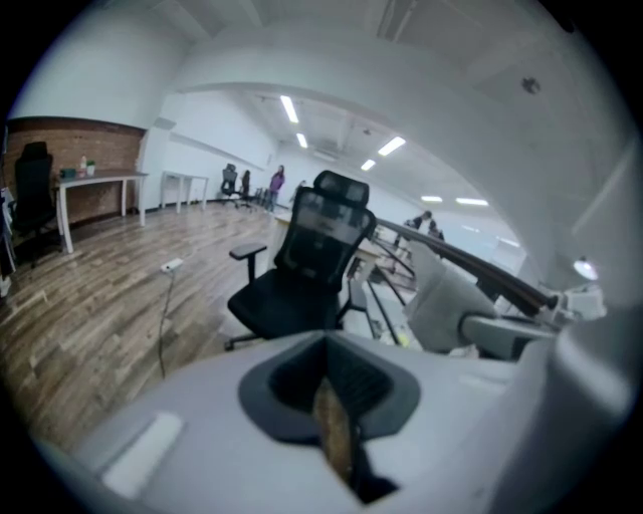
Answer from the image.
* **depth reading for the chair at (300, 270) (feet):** 3.1
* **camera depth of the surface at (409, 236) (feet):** 3.0
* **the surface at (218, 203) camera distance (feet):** 12.3
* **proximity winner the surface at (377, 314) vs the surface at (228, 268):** surface at (228, 268)
